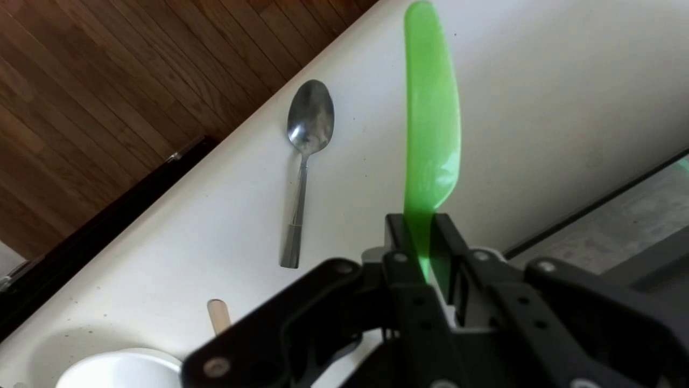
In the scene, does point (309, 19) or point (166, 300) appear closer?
point (166, 300)

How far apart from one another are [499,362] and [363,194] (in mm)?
241

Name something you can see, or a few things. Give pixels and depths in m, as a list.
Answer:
- bright green plastic knife (430,107): 0.152 m
- wooden floor (107,96): 1.226 m
- white countertop (356,177): 0.317 m
- metal spoon (311,118): 0.276 m
- white round vessel (123,372): 0.364 m

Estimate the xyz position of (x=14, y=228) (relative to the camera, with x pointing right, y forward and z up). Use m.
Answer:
(-1.182, 1.404, -0.114)

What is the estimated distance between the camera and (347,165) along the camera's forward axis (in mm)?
313

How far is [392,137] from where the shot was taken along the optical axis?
12.02 inches

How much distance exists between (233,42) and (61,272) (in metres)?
0.859

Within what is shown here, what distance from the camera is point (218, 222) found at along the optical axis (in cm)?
33.0

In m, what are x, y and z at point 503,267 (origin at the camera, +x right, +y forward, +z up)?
(0.049, 0.124, -0.022)

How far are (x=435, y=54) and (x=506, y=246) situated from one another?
0.795 ft

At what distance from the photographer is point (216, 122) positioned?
1257mm

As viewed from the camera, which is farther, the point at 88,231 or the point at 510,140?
the point at 88,231

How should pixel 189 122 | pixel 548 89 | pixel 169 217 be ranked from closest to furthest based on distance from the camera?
pixel 548 89
pixel 169 217
pixel 189 122

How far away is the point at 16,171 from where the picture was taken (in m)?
1.321

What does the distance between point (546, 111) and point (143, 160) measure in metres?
1.303

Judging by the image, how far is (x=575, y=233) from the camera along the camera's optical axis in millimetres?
263

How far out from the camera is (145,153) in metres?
1.300

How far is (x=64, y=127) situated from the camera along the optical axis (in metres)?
1.265
